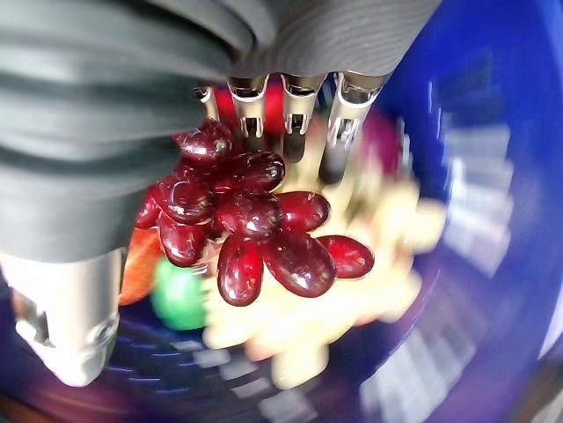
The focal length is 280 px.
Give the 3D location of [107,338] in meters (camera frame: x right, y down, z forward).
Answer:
(-0.043, 0.030, 0.075)

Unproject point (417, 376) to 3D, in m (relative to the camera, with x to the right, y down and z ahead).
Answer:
(0.094, 0.095, 0.177)

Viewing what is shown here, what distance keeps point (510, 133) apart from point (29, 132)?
165mm

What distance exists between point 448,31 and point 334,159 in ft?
0.23

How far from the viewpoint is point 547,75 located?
100 millimetres

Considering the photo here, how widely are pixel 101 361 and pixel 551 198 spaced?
0.17 m

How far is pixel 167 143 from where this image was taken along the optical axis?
0.175 feet

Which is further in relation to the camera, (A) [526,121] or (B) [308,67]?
(A) [526,121]

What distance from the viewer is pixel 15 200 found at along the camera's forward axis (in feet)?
0.14

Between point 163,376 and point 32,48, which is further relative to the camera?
point 163,376

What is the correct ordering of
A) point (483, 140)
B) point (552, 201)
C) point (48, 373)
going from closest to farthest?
1. point (552, 201)
2. point (483, 140)
3. point (48, 373)

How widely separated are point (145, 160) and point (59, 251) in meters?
0.02

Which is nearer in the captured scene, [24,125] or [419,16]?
[24,125]

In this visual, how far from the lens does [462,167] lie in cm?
15.8

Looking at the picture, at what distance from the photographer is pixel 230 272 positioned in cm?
10.8

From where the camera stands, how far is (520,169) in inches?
4.84

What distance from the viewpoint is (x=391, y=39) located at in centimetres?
7.4

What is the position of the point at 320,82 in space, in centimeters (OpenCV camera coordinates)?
(1.9, -5.1, 10.0)

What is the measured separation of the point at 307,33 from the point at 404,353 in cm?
20.6

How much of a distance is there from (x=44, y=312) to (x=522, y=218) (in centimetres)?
17.7

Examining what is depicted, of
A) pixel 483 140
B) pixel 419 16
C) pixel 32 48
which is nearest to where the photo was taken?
pixel 32 48

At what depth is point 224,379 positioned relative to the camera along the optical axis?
0.24 metres

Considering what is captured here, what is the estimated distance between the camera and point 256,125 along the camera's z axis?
0.13m
